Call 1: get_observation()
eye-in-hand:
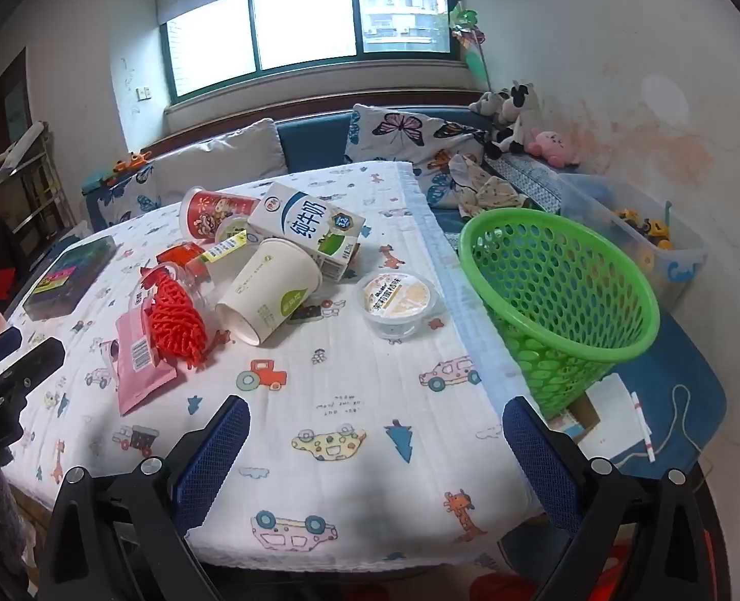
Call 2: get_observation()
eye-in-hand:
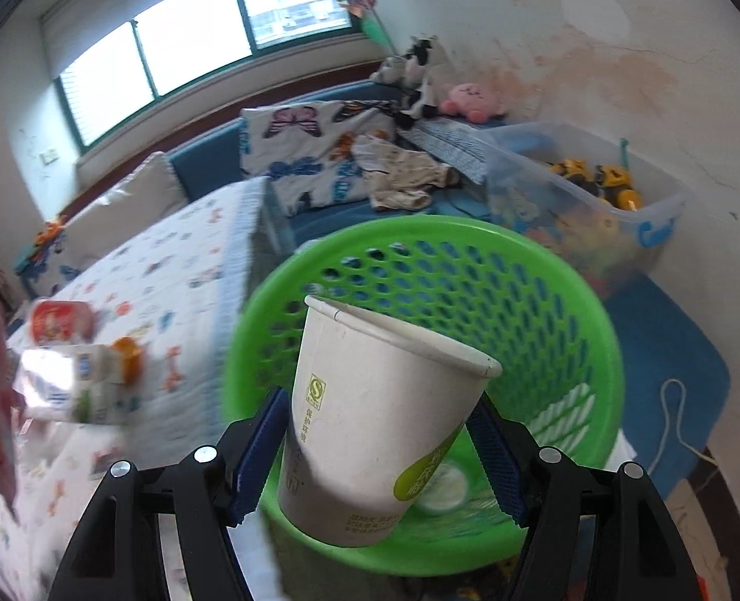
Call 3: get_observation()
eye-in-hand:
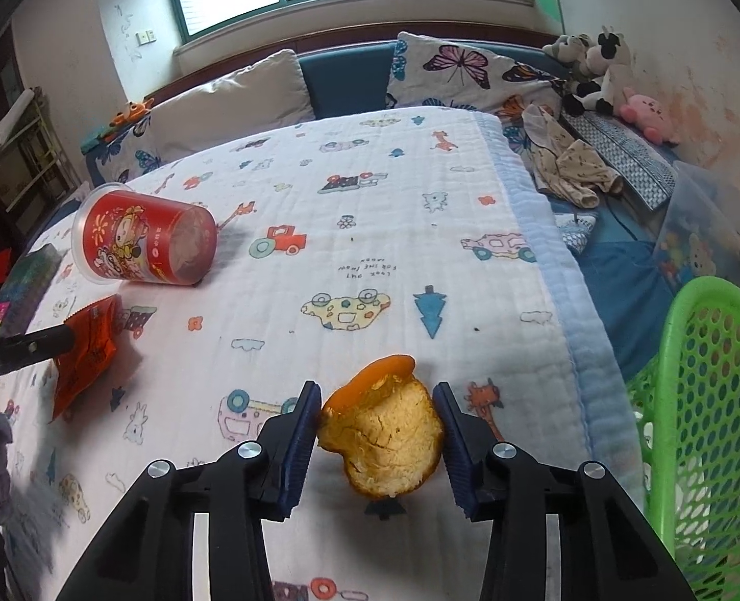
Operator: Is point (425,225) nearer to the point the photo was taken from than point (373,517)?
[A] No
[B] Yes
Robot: [A]
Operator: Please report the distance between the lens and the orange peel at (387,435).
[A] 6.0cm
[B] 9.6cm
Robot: [B]
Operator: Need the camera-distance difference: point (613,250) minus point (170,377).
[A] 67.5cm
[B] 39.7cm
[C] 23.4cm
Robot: [B]
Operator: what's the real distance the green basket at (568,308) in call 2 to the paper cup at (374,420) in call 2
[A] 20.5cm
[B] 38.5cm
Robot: [A]
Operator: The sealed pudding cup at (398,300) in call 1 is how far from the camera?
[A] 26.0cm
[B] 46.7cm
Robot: [A]
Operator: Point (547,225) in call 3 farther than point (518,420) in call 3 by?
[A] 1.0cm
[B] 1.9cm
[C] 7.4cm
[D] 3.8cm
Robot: [C]
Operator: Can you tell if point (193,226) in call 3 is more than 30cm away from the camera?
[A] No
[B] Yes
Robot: [A]
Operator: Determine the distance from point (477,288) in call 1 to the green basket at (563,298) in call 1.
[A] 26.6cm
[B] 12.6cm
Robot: [A]
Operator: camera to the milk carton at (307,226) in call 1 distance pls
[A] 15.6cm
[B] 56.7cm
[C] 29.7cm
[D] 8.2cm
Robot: [C]
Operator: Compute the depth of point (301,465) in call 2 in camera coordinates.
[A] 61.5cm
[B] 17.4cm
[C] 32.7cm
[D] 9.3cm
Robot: [D]
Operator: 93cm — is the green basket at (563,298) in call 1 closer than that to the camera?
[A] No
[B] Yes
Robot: [B]
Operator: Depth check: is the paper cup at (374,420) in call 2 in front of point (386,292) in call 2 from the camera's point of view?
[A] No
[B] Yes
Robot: [B]
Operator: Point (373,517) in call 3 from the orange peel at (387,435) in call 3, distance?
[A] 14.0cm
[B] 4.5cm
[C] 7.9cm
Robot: [B]
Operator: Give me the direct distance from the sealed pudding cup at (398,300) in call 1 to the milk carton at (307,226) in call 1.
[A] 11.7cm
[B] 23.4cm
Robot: [A]
